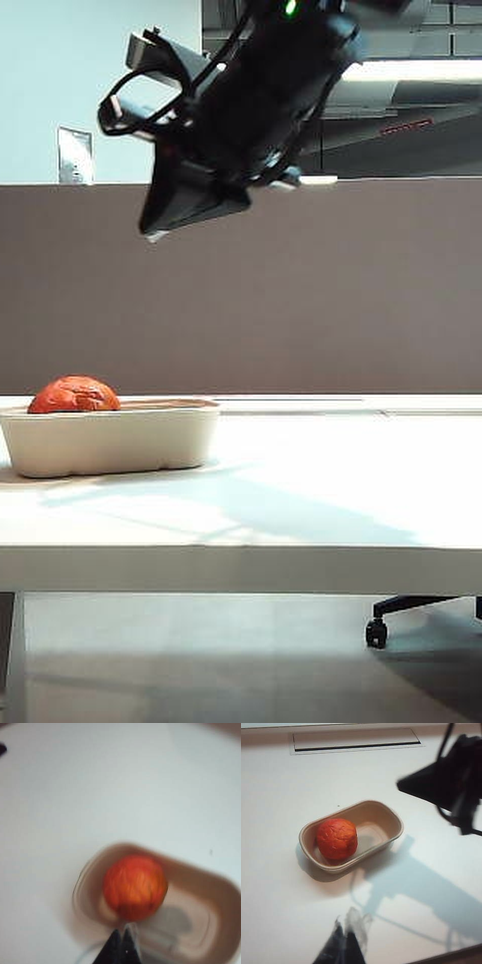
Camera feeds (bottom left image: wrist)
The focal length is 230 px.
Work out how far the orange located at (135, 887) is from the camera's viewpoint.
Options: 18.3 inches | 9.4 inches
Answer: 9.4 inches
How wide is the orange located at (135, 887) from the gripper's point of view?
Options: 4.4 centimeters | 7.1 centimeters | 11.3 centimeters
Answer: 7.1 centimeters
